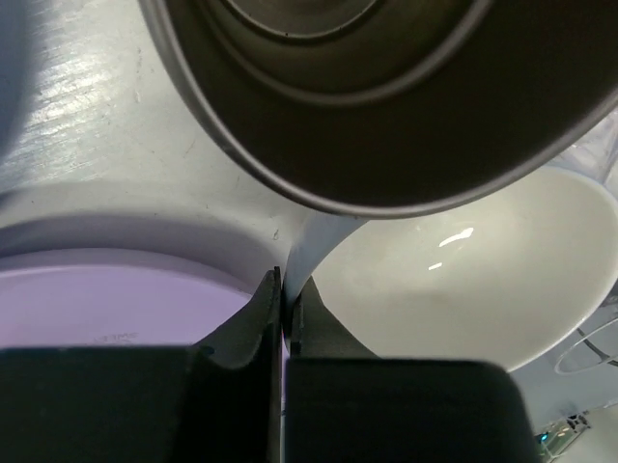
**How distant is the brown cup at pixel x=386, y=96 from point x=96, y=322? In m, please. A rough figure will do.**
0.17

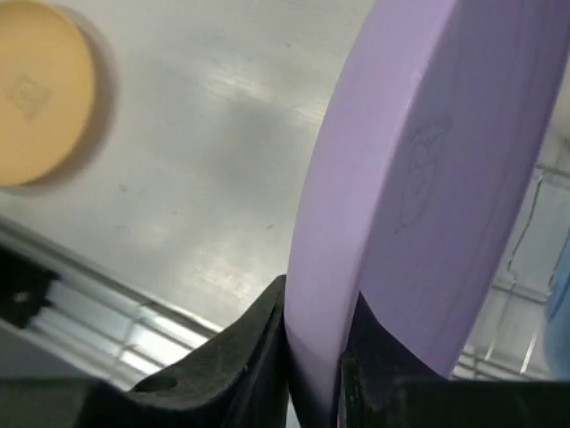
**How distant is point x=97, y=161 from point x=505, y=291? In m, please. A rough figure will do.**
0.43

